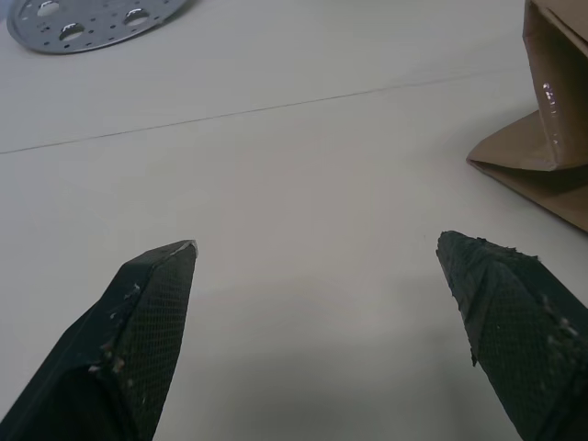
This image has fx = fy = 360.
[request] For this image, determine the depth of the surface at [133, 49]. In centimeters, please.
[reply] I'd say 34.0 centimeters.
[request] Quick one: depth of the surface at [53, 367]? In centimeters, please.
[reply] Around 5.6 centimeters.
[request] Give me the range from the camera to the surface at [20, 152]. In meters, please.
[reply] The camera is 0.254 meters from the surface at [20, 152].
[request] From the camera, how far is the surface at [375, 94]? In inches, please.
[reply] Close to 8.9 inches.
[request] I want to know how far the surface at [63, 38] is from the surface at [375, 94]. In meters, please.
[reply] Just about 0.343 meters.
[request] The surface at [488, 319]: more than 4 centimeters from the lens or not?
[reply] yep
